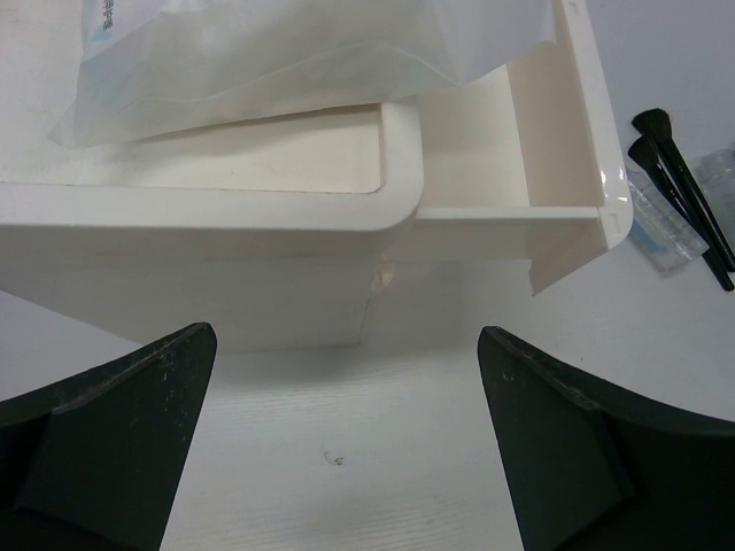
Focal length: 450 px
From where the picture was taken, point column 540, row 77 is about 23.6 centimeters away.
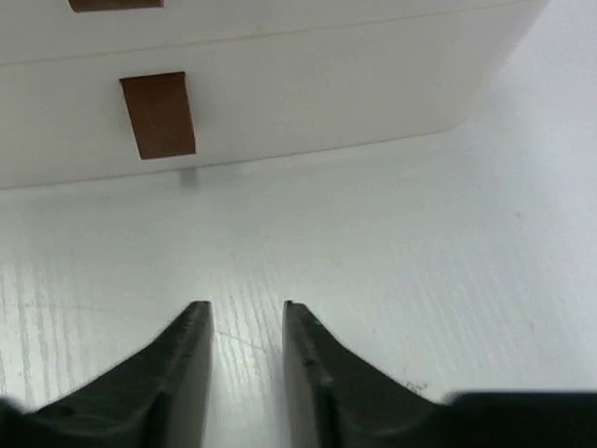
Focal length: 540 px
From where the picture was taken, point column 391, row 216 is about 22.4 centimeters away.
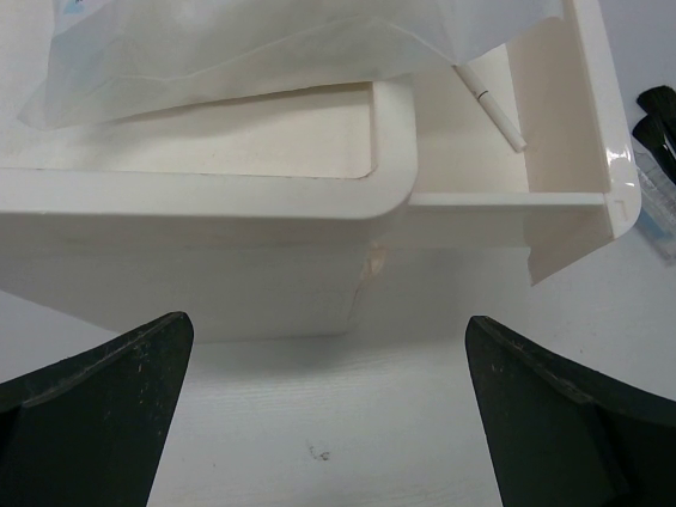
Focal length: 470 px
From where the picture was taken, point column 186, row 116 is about 17.4 centimeters away.
